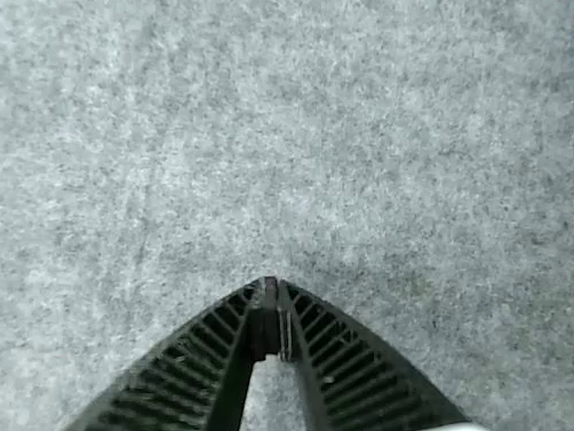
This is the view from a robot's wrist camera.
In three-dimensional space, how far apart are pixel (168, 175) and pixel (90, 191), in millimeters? approx 22 mm
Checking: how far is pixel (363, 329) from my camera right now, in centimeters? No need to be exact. 10 cm or so.
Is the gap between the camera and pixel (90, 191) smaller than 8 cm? no
